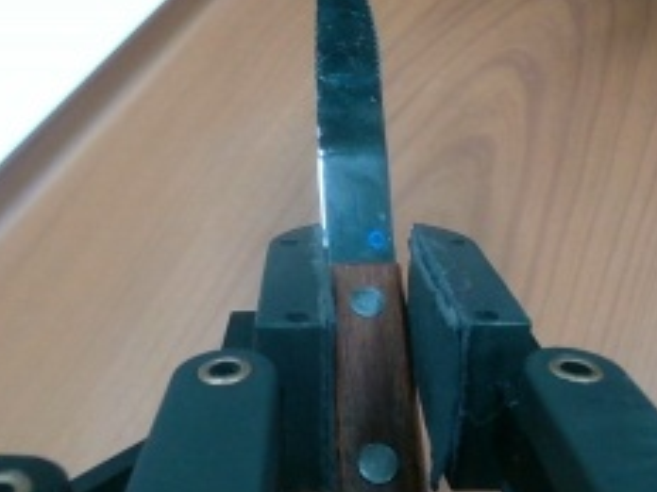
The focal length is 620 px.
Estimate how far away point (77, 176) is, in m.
0.21
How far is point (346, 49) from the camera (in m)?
0.13
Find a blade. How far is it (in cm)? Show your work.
Position in the image: (352, 151)
Endpoints: (319, 124), (384, 118)
Apparent size = √((384 - 319)² + (124 - 118)²) = 65 px
Real size ≈ 1.3 cm
Depth = focal length × real size / apparent size = 620 × 1.3 / 65 = 12.4 cm
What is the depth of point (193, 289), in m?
0.18
